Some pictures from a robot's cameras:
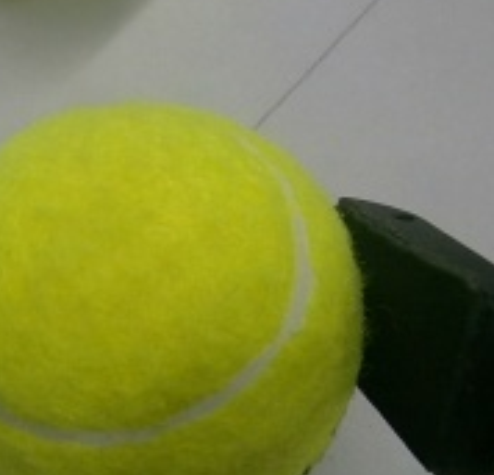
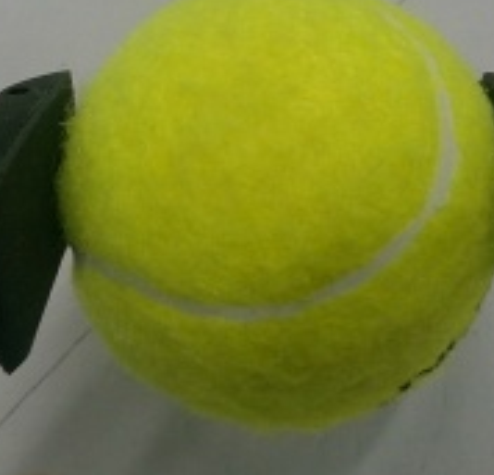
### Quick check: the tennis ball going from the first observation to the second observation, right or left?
right

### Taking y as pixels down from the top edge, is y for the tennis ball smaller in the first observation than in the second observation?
no

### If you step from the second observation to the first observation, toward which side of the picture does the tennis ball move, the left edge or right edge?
left edge

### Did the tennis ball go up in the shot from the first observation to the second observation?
yes

